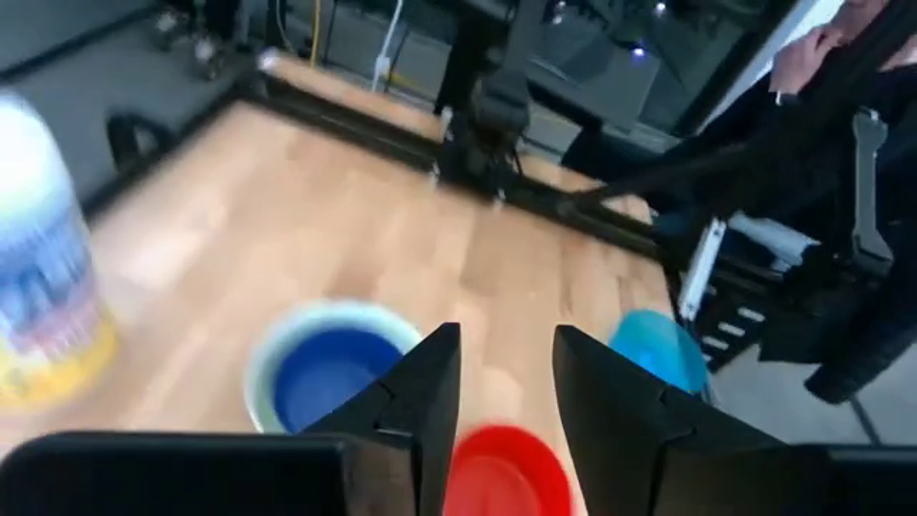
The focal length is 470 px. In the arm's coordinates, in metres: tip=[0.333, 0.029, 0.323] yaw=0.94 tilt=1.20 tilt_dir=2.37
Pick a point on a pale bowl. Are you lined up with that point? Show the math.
Pale bowl: pixel (272, 376)
Where the gripper would land if lowered vertically: below the picture
Error right in the picture: about -0.076 m
Error up in the picture: about 0.151 m
Picture right, in the arm's axes = (cos(yaw), sin(yaw)) = (cos(0.94), sin(0.94)) = (0.590, 0.808)
Picture up, in the arm's axes = (-sin(yaw), cos(yaw)) = (-0.808, 0.590)
Move = error right * picture right + error up * picture up = -0.076 * (0.590, 0.808) + 0.151 * (-0.808, 0.590) = (-0.167, 0.028) m
New position = tip + move = (0.333, 0.029) + (-0.167, 0.028) = (0.166, 0.057) m
Length of the move = sqrt((-0.167)^2 + 0.028^2) = 0.169 m
Lined up (within 0.02 m)? 0.169 >= 0.02, so no
